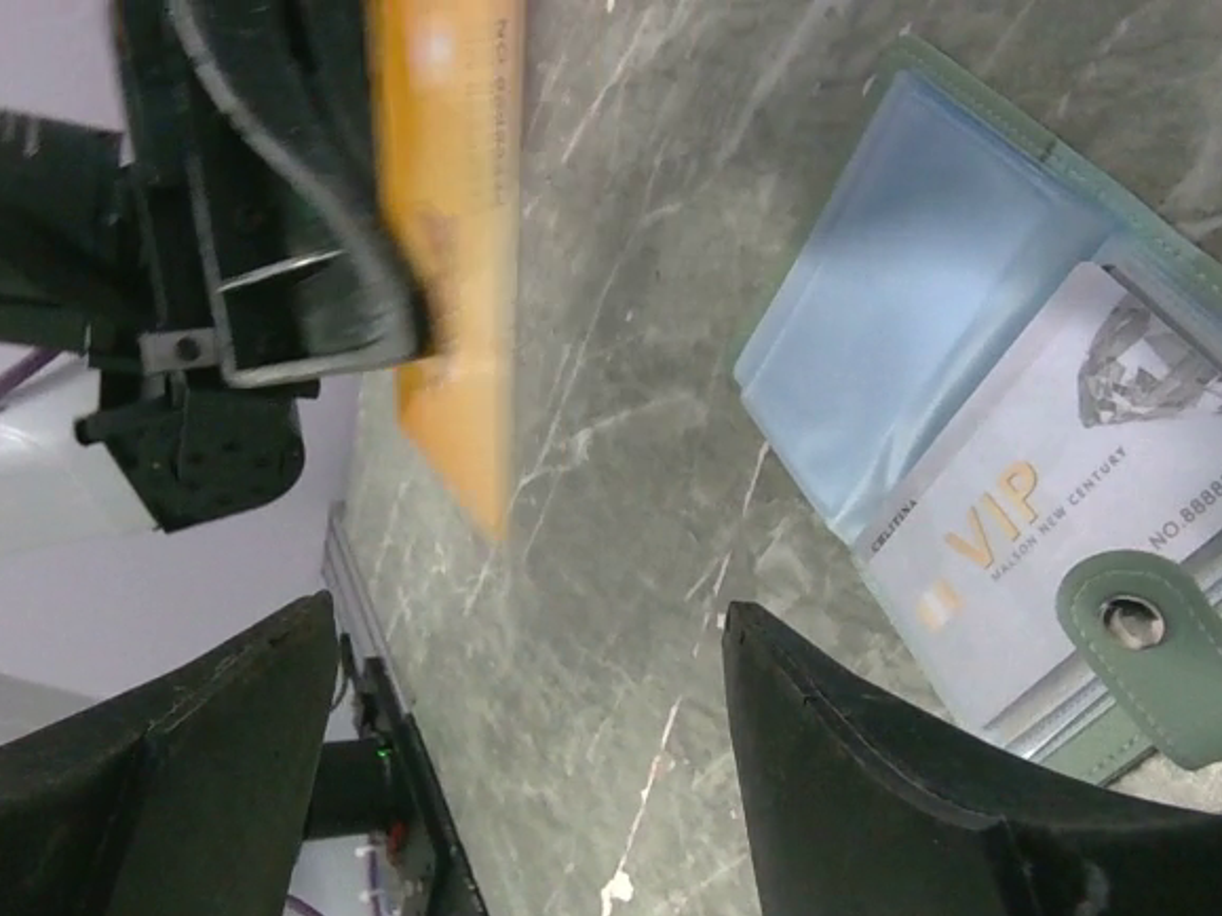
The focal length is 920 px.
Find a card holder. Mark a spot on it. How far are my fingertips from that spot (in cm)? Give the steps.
Where the fingertips would meet: at (525, 617), depth ~ 14.9 cm
Card holder: at (969, 216), depth ~ 19.9 cm
Forward = object depth - fingertip depth = 19.9 - 14.9 = 5.0 cm
Right of the fingertips ~ 9.5 cm
Down from the fingertips ~ -8.1 cm
Total distance = sqrt(forward**2 + right**2 + down**2) = sqrt(5.0**2 + 9.5**2 + (-8.1)**2) = 13.4 cm
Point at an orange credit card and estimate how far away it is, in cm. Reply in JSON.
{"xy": [442, 41], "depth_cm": 15.5}
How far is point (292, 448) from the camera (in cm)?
34.0
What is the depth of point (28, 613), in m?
0.76
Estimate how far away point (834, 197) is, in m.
0.24
